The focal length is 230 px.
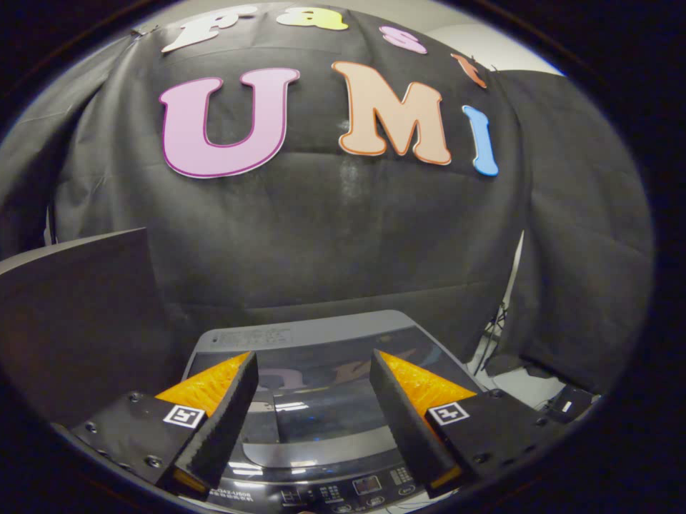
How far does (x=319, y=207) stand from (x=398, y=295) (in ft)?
0.97

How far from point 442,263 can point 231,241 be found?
1.621 feet

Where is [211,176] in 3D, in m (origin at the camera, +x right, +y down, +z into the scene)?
(-0.218, -0.160, 0.330)

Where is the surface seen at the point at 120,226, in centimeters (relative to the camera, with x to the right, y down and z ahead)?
(-39.9, -7.1, 27.6)

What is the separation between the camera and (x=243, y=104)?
0.31m

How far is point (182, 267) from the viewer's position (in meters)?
0.35

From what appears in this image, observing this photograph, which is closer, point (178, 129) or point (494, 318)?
point (178, 129)

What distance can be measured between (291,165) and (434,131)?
1.218ft

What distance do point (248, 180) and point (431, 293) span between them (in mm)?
521

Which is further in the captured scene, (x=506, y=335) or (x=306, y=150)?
(x=506, y=335)

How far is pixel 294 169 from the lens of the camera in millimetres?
377

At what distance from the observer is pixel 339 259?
1.500 feet

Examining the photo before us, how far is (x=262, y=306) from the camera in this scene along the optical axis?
0.42 metres

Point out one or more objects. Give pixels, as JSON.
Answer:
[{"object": "flat dark grey board", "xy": [70, 314]}, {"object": "grey top-loading washing machine", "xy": [313, 335]}]

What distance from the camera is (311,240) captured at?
0.42 meters

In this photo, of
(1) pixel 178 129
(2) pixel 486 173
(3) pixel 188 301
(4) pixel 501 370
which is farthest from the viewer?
(4) pixel 501 370

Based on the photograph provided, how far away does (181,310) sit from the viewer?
1.205 feet

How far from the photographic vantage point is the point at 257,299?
1.365ft
